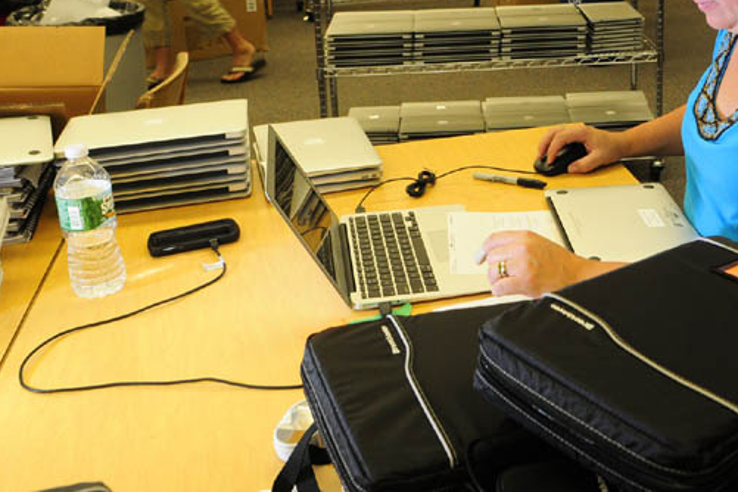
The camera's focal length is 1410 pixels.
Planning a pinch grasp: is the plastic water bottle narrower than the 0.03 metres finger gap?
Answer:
no
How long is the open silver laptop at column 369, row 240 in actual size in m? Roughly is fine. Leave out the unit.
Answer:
0.3
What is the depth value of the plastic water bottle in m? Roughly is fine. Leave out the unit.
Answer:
1.9
